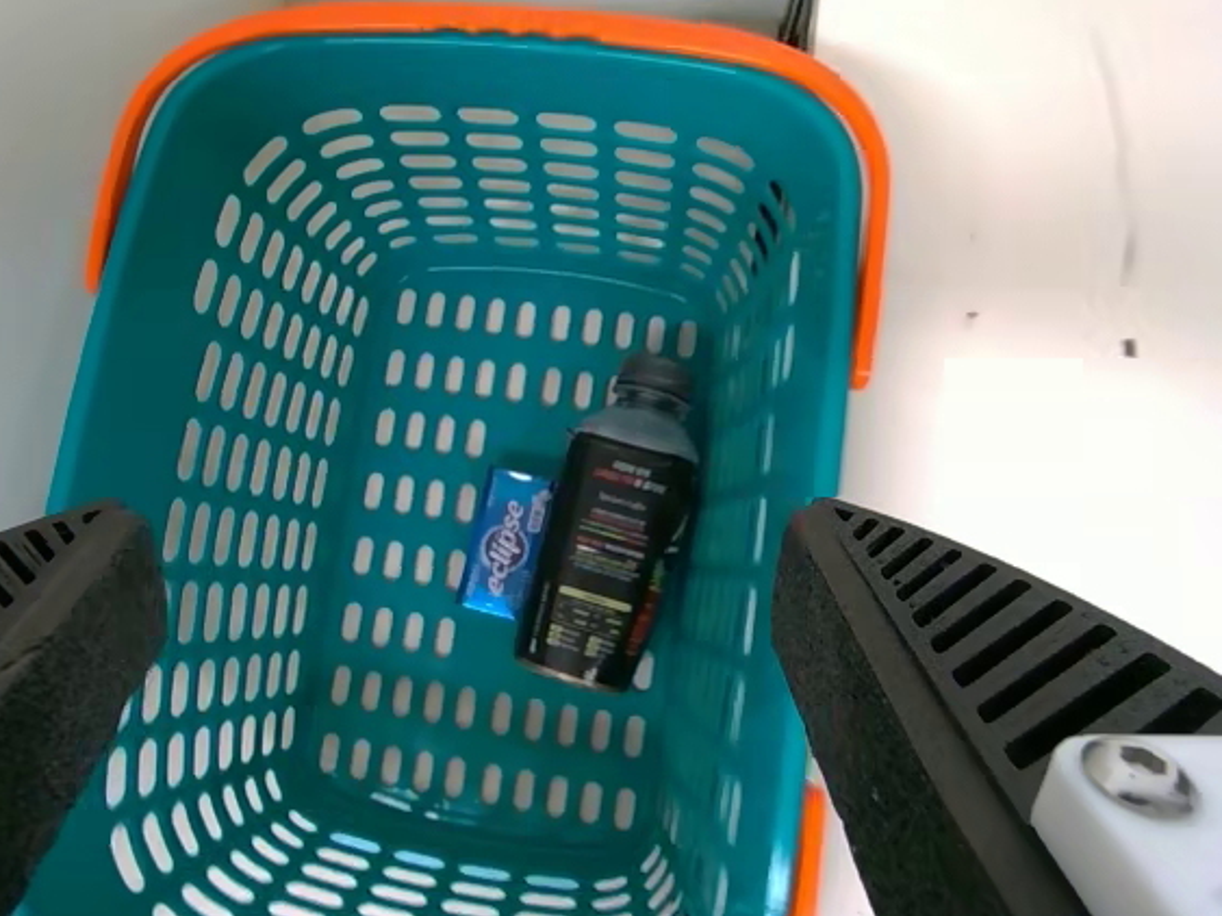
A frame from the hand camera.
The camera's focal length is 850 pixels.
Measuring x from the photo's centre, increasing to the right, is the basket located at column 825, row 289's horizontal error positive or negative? positive
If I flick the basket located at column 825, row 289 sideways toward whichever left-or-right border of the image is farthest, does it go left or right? left
